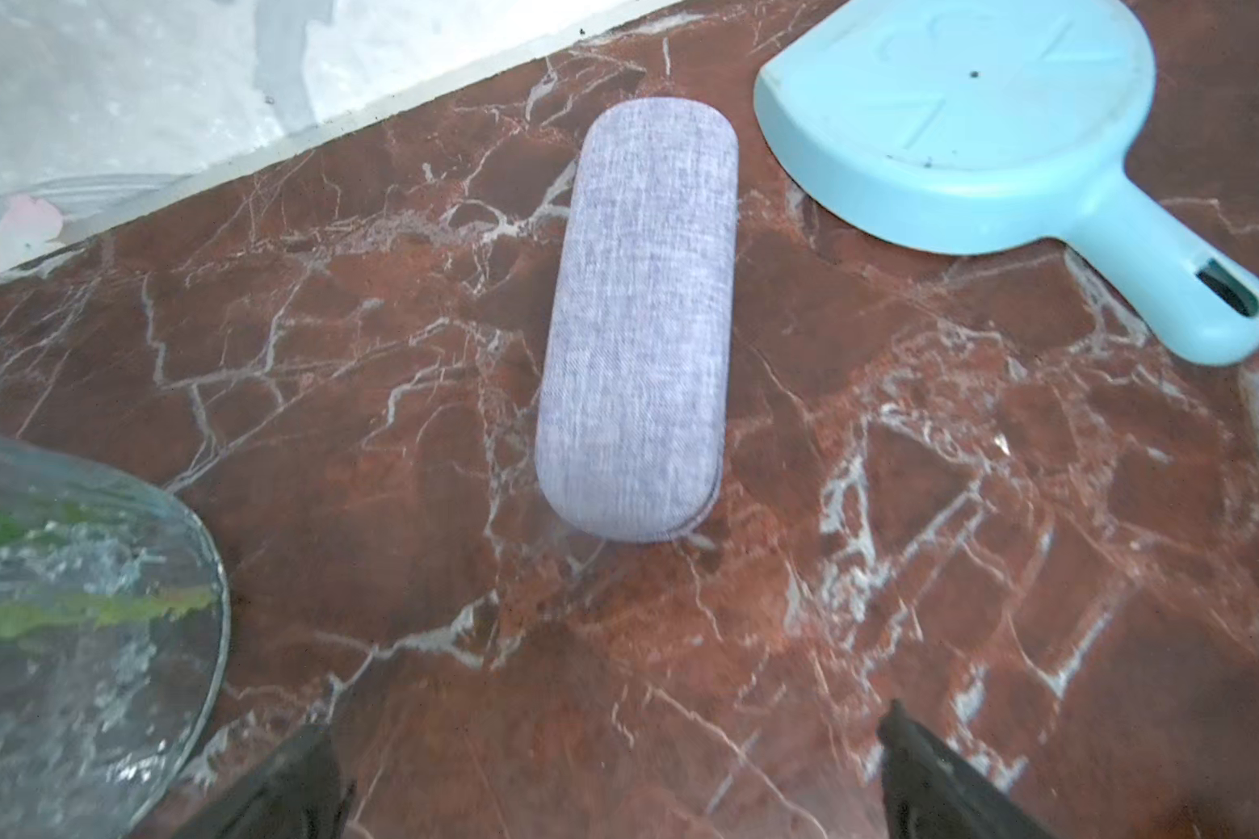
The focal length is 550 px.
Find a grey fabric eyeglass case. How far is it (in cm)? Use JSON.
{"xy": [634, 387], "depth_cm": 17.3}
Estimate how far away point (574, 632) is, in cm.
18.7
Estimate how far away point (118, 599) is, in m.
0.162
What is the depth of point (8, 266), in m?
0.249
